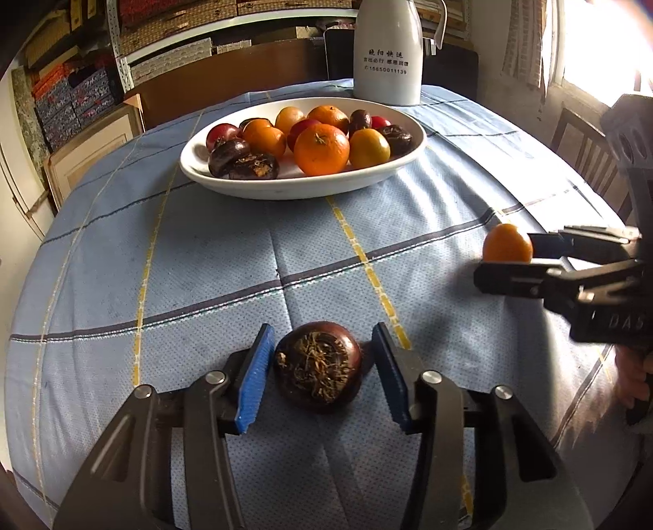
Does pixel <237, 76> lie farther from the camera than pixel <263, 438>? yes
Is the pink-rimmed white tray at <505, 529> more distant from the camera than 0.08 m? There isn't a pink-rimmed white tray in this view.
